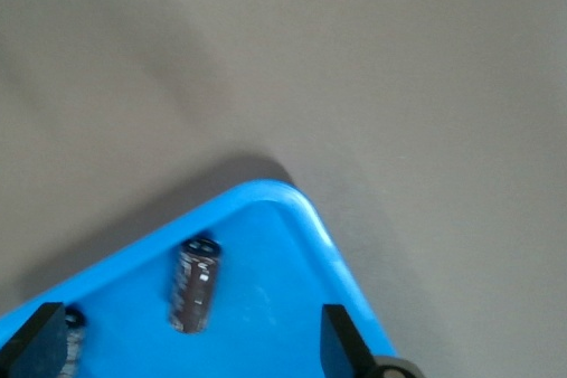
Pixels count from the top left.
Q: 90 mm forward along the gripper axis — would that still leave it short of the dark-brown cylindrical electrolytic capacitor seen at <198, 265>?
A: Yes
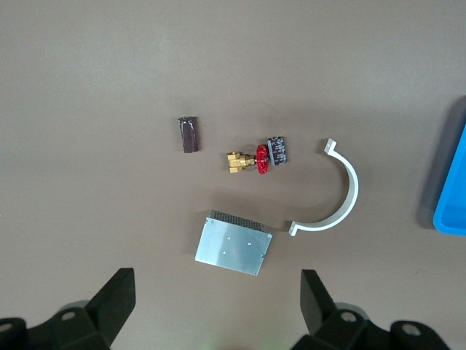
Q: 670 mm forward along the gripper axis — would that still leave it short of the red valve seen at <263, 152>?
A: No
